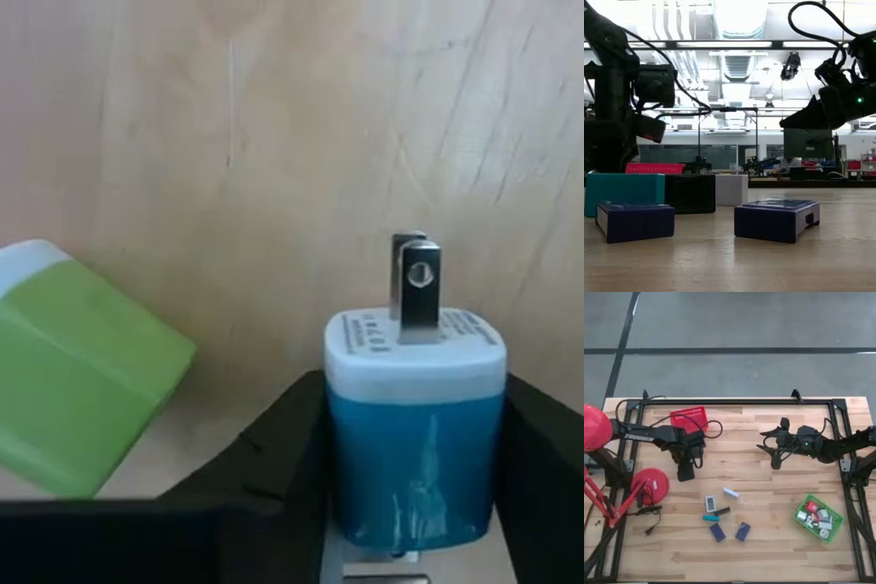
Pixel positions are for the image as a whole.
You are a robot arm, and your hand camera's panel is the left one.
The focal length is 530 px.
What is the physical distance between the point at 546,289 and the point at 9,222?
0.337ft

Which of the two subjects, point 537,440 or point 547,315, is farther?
point 547,315

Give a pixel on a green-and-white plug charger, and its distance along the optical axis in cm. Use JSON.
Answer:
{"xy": [33, 365], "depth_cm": 7.9}

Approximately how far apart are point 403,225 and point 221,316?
0.039m

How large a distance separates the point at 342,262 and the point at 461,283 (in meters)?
0.024

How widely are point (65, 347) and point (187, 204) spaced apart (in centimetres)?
3.4

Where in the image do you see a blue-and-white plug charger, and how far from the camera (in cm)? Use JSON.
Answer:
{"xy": [414, 424], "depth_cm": 7.5}

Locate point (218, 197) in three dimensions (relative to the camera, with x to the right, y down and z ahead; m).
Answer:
(-0.013, -0.017, 0.100)

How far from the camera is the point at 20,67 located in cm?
9.7

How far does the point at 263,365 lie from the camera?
10.7 centimetres

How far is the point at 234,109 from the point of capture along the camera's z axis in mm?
96

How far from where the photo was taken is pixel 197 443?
11.2 cm

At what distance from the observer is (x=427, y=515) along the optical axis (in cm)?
7.8

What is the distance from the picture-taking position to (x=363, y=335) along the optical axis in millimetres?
84

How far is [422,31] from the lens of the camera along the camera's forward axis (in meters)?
0.090

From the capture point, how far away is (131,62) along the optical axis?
0.095 m

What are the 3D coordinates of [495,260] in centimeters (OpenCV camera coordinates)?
(4.0, -0.6, 9.9)

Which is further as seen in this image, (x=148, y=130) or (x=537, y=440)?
(x=148, y=130)
